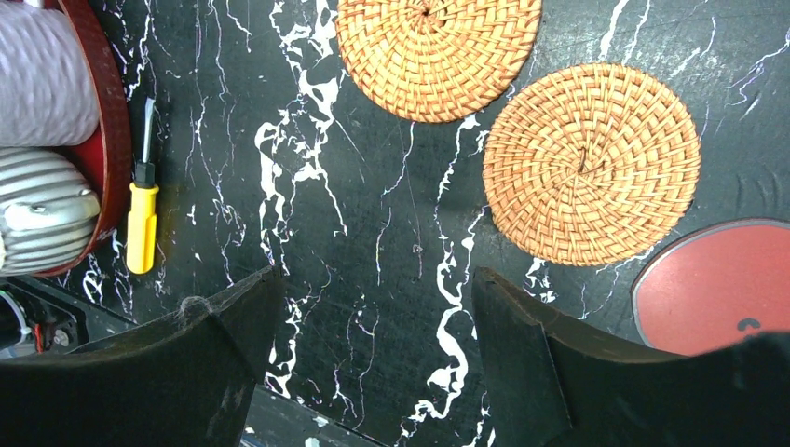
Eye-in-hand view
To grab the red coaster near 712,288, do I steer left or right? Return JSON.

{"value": "right"}

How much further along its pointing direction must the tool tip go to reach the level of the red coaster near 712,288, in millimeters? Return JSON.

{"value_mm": 18}

